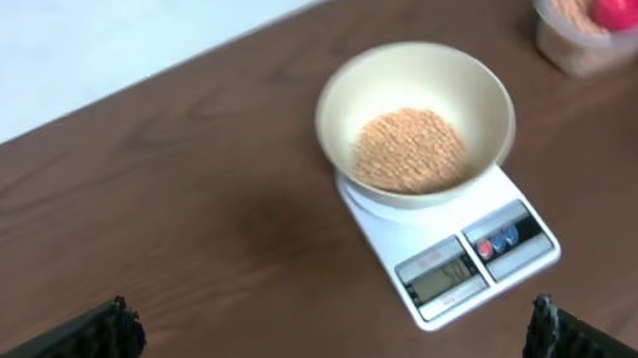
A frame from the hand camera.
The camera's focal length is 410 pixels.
TCP approach offset of the scale seen at column 467, row 259 (meters) = 0.243
the scale seen at column 467, row 259 L/R of the jaws = right
